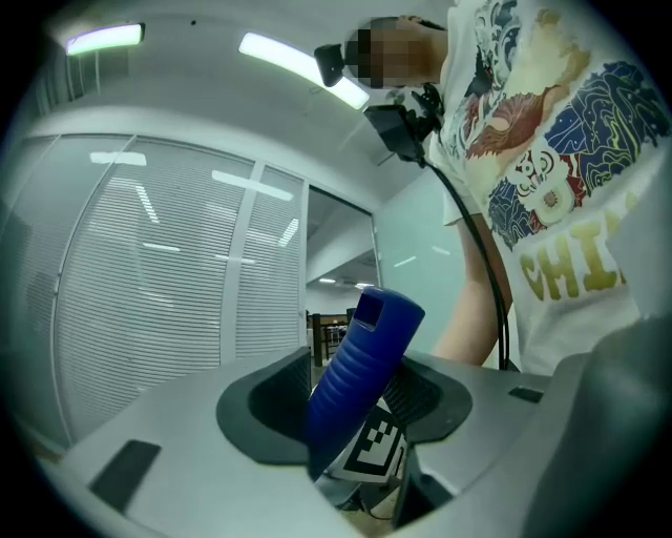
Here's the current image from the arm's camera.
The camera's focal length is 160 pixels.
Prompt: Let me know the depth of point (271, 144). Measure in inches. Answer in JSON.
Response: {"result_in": 50.5}

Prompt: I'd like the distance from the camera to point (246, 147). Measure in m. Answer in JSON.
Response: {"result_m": 1.107}

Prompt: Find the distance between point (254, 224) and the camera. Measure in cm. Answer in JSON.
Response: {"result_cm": 104.4}

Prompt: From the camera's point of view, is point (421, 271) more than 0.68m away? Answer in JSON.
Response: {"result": true}

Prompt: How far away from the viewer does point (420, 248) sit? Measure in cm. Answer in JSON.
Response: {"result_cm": 145.4}

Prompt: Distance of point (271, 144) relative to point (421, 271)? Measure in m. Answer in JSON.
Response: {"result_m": 1.959}

